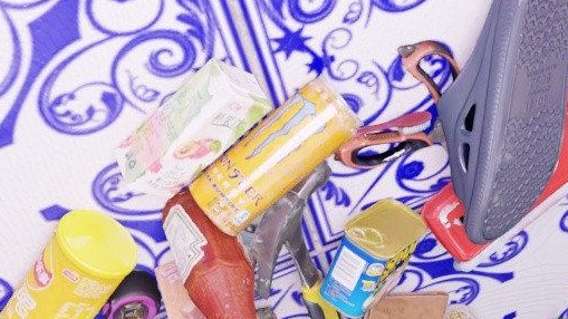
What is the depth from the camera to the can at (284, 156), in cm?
84.4
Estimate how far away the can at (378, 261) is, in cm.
99.6
